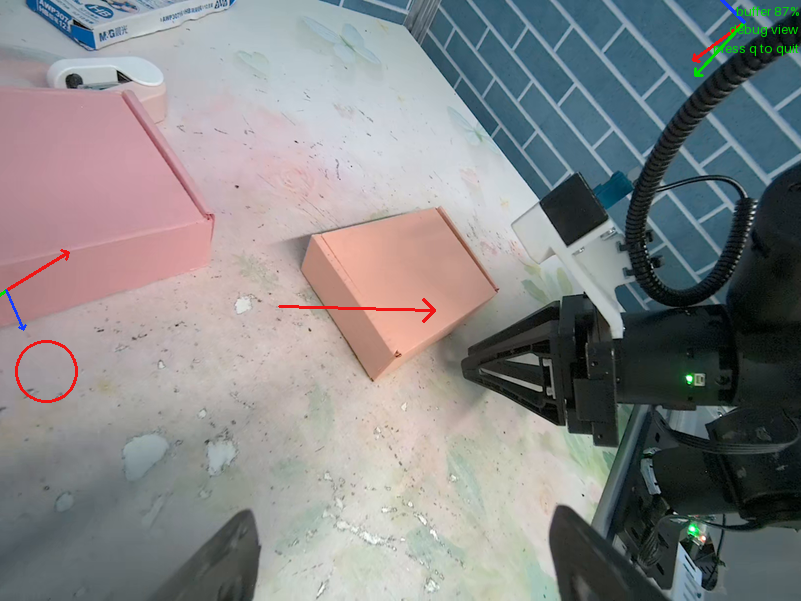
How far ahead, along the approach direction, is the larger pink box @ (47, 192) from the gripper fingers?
about 5 in

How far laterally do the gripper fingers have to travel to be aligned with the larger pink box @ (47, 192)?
left: 7 in

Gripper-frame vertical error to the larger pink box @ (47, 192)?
up: 3 in

